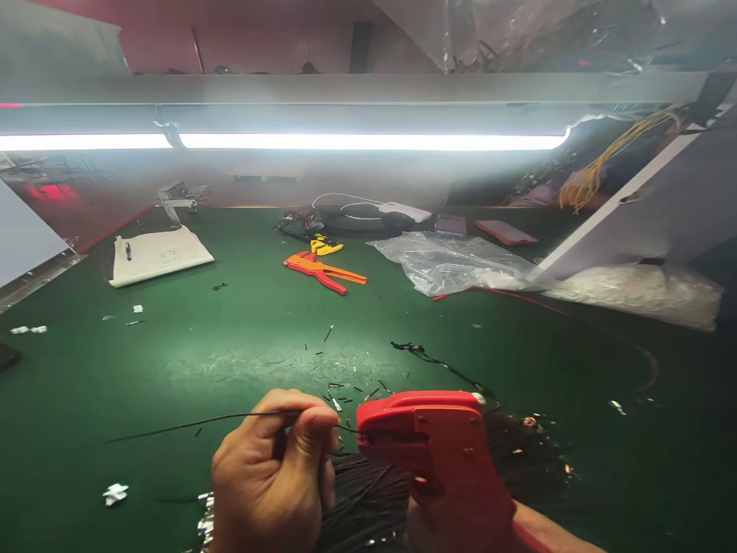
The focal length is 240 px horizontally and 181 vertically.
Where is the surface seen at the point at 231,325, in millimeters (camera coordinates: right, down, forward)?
(-215, 103, 348)

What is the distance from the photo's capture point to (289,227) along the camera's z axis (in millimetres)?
658

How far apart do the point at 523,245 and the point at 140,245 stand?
979 millimetres

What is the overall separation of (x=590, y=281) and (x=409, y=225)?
366 millimetres

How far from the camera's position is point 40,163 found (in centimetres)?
289.5

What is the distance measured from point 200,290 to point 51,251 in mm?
359

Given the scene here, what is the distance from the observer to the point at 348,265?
52.1cm

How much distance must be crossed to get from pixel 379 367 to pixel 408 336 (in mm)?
81

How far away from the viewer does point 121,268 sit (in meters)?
0.396

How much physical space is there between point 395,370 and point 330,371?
86mm

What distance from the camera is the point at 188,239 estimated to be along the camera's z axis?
525 millimetres

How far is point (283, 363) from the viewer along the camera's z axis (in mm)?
312

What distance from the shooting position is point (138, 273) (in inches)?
15.24

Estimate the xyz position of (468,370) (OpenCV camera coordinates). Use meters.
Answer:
(0.123, 0.161, 0.360)

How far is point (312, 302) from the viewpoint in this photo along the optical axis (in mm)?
422

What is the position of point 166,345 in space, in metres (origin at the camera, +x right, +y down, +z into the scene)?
(-0.291, 0.134, 0.299)

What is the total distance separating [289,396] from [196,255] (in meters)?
0.490

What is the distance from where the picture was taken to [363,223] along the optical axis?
27.24 inches
